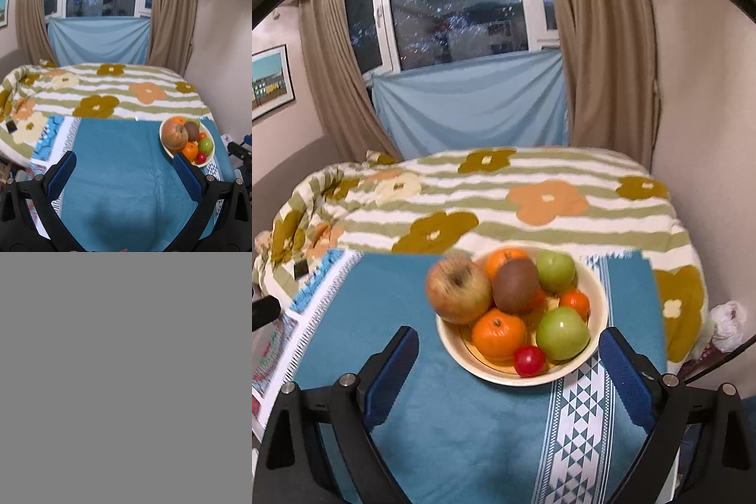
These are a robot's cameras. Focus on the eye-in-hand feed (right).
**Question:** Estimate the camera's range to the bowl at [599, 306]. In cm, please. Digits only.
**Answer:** 25.4

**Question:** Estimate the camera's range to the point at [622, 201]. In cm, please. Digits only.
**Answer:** 75.8

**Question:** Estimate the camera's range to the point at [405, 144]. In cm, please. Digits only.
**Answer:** 151.5

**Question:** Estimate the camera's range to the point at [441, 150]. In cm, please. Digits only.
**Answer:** 153.2

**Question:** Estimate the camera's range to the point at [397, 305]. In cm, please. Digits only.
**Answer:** 32.8

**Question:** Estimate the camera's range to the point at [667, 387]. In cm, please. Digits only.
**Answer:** 5.8

